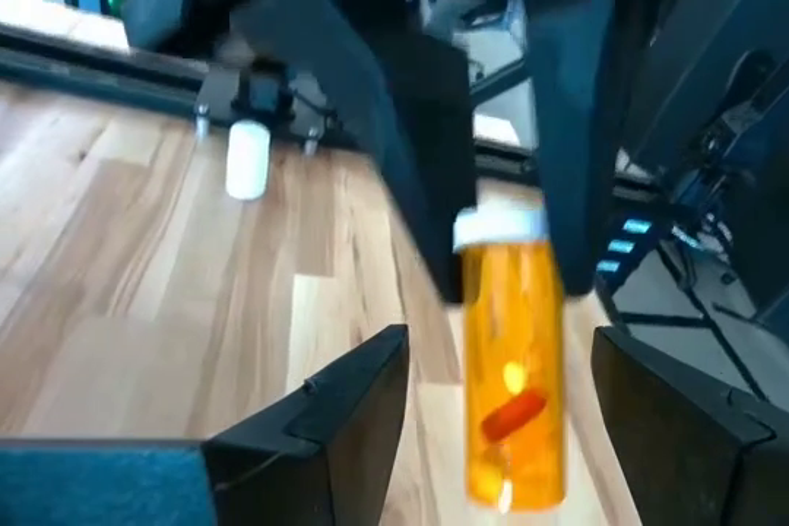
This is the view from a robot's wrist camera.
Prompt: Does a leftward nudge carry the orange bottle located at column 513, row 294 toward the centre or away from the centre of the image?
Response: toward the centre

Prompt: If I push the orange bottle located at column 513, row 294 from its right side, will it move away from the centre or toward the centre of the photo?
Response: toward the centre

